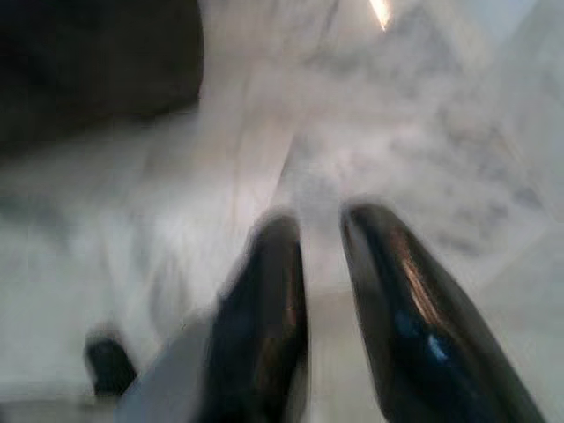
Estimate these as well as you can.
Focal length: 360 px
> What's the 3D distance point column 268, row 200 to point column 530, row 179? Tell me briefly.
About 19.2 inches, straight-line.
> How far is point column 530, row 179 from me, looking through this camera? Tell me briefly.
Roughly 26.0 inches.
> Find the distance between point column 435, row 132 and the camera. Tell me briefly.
Depth: 26.4 inches.
